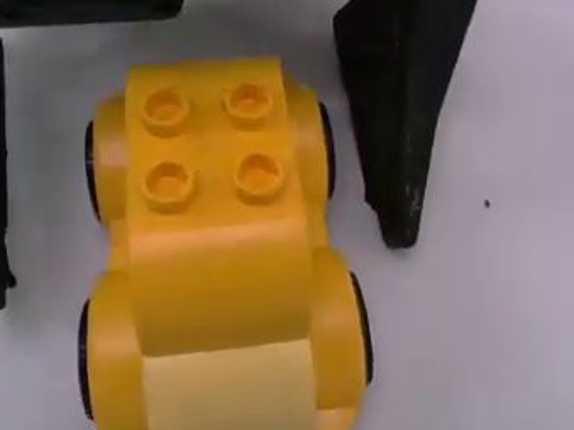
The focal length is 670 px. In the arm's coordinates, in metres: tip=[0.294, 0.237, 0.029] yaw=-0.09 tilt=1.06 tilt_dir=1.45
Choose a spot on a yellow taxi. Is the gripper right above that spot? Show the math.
Yellow taxi: pixel (217, 273)
Where the gripper would land: (284, 422)
Error right in the picture ≈ -0.012 m
Error up in the picture ≈ 0.020 m
Picture right, in the arm's axes = (cos(yaw), sin(yaw)) = (cos(-0.09), sin(-0.09)) = (0.996, -0.090)
Picture up, in the arm's axes = (-sin(yaw), cos(yaw)) = (0.090, 0.996)
Move = error right · picture right + error up · picture up = -0.012 · (0.996, -0.090) + 0.020 · (0.090, 0.996) = (-0.010, 0.021) m
New position = tip + move = (0.294, 0.237) + (-0.010, 0.021) = (0.284, 0.258) m
Distance to move = √((-0.010)² + 0.021²) = 0.023 m
Lined up (within 0.02 m)? 0.023 ≥ 0.02, so no
